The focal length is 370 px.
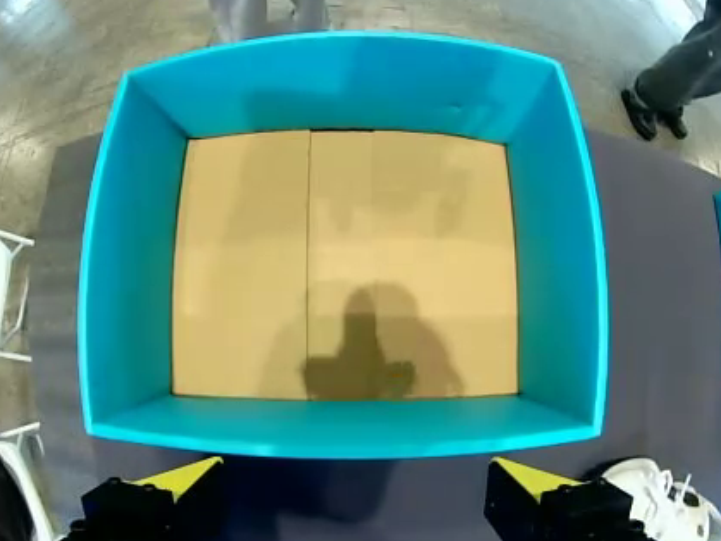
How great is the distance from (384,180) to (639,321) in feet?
1.134

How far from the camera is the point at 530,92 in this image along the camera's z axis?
0.911ft

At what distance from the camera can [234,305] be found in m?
0.339

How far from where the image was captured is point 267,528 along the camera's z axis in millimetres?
306

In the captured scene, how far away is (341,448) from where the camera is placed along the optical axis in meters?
0.194

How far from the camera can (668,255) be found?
0.362 meters

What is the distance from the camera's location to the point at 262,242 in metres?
0.349

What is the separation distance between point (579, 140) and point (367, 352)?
10.27 inches

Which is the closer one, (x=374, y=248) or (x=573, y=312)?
(x=573, y=312)

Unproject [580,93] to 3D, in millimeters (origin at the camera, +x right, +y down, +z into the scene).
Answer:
(924, -797, 1222)

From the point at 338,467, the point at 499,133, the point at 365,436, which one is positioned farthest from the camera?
the point at 499,133

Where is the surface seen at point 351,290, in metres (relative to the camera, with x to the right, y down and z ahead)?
(-0.008, 0.019, 0.343)

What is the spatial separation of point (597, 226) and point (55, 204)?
60.4cm

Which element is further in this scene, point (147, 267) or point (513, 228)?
point (513, 228)

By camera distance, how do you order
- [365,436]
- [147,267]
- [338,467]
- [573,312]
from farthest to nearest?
[338,467] → [147,267] → [573,312] → [365,436]

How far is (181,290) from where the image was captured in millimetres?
341

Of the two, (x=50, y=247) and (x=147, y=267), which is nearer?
(x=147, y=267)

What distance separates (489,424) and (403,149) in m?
0.276

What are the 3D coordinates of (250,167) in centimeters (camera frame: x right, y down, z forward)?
(-11.4, -11.0, 36.2)

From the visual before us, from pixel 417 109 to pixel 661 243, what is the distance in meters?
0.362

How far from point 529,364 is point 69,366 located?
1.713 feet

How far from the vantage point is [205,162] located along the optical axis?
1.191 feet

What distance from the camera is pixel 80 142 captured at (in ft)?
1.255
